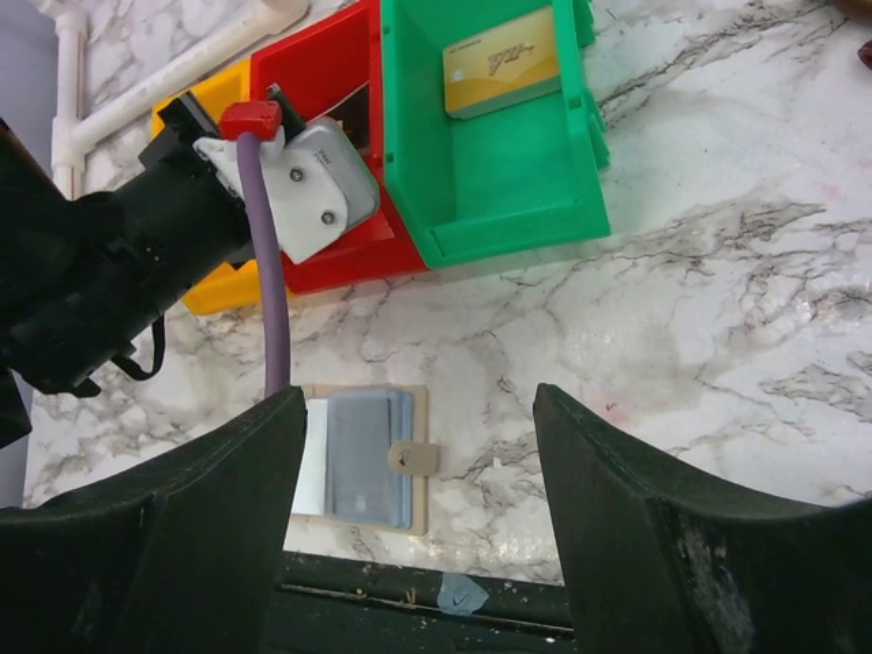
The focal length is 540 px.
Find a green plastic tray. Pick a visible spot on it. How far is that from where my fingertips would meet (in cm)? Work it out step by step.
Where the fingertips would meet: at (417, 400), depth ≈ 14.9 cm
Green plastic tray: at (497, 183), depth ≈ 37.3 cm
Ahead = object depth − fingertip depth = 37.3 − 14.9 = 22.4 cm
Right of the fingertips ≈ 4.7 cm
Down from the fingertips ≈ -12.2 cm
Straight-line distance = √(ahead² + right² + down²) = √(22.4² + 4.7² + (-12.2)²) = 25.9 cm
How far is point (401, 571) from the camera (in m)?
0.392
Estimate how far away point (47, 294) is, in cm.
21.4
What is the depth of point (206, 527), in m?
0.085
